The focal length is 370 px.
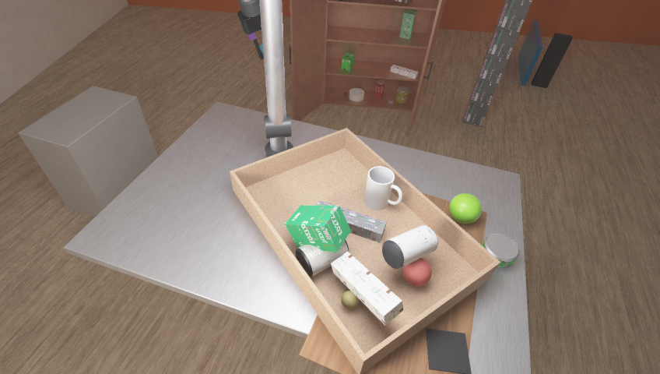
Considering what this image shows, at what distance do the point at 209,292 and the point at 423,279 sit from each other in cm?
48.6

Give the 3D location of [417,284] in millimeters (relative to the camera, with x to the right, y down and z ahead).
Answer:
(200, 223, 844)

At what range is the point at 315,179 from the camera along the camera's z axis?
1115 millimetres

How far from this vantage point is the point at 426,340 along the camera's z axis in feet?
2.575

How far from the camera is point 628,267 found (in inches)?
72.56

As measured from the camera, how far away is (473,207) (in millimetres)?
973

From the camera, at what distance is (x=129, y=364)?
4.613 feet

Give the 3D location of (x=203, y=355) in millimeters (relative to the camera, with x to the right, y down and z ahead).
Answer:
(-493, 656, 1442)

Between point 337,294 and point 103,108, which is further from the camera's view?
point 103,108

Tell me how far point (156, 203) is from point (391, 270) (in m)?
0.661

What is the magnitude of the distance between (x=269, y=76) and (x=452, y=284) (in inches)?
27.35

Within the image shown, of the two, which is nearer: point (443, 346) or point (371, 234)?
point (443, 346)

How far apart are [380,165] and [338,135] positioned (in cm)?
17.9

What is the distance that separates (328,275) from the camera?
883 mm

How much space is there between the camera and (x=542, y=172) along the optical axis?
232.7cm

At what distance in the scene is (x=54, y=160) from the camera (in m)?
1.635

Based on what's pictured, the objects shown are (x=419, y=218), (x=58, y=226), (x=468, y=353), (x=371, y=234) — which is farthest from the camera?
(x=58, y=226)
